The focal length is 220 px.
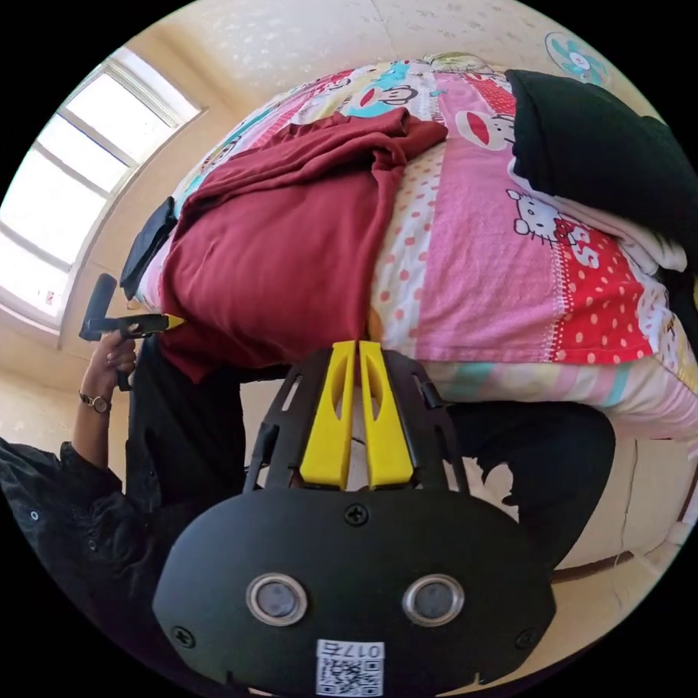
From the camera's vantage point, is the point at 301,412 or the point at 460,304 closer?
the point at 301,412

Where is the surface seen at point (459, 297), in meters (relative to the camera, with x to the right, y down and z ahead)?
(0.086, -0.041, 0.153)

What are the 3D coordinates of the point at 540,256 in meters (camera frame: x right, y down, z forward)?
(0.161, -0.079, 0.127)

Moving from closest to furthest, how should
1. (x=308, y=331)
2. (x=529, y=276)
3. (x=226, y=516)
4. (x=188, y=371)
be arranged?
(x=226, y=516) → (x=529, y=276) → (x=308, y=331) → (x=188, y=371)

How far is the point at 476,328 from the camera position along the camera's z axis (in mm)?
148

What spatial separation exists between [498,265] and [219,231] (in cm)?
38.6

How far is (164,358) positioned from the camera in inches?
12.99

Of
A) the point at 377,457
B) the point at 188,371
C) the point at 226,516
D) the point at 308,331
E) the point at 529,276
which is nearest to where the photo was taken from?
the point at 226,516

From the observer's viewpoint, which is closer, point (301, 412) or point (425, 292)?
point (301, 412)

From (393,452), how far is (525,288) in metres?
0.162

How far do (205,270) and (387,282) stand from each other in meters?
0.273

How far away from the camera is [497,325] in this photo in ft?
0.460

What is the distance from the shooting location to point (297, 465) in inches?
2.42

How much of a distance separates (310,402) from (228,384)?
0.453 metres

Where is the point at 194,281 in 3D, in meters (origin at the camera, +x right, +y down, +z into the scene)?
(-0.241, -0.105, 0.279)

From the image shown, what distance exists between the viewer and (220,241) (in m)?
0.278

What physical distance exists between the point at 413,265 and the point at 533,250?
110 millimetres

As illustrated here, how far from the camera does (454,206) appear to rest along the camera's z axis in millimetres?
168

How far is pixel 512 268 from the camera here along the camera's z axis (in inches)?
5.34

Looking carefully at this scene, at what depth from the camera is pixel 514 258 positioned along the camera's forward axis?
0.445 ft

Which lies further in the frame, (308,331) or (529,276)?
(308,331)

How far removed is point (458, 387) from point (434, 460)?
143mm

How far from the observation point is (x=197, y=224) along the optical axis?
0.334 metres
